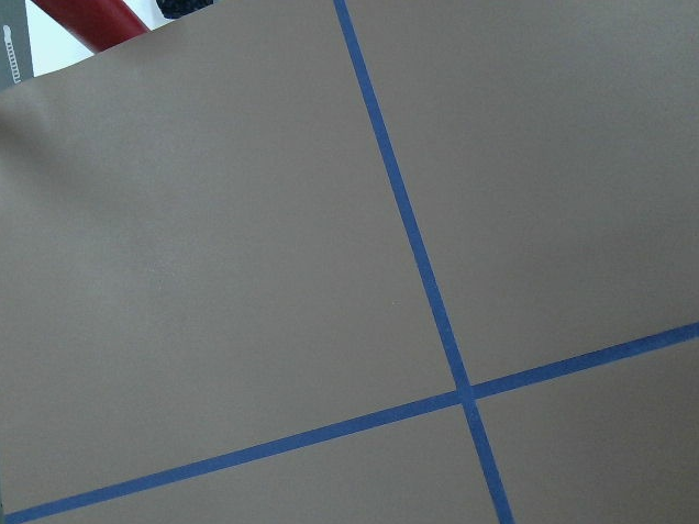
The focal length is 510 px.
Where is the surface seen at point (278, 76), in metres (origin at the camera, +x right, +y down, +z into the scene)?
(-0.062, -0.163, 0.450)

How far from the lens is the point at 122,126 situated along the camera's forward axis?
1.555 ft

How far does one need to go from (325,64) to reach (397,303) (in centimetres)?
21.7

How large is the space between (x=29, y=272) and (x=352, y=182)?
0.307 meters

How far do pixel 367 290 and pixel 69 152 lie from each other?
1.035 feet

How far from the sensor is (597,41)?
0.399 metres

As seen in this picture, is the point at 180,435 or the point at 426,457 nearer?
the point at 426,457

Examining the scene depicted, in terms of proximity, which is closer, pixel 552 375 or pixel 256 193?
pixel 552 375

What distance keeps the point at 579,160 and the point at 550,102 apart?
0.172 feet

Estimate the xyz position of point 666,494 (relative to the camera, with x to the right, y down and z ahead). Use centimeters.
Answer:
(20.7, 15.2, 33.1)

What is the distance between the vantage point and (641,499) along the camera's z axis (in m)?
0.334

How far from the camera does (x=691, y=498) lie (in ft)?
1.076

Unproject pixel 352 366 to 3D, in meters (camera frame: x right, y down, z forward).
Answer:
(0.002, 0.080, 0.389)

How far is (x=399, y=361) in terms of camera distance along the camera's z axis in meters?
0.382

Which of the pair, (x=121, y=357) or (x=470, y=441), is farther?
(x=121, y=357)

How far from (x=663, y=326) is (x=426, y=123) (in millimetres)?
228

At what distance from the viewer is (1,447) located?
436mm

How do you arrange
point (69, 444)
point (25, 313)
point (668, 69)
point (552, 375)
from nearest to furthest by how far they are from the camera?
point (552, 375) < point (668, 69) < point (69, 444) < point (25, 313)

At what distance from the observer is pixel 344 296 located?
40.0 cm

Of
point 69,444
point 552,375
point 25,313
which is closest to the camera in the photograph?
point 552,375

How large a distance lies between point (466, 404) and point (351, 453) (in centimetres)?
9.2

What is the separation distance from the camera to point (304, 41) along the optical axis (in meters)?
0.452

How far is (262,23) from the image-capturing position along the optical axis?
18.28 inches
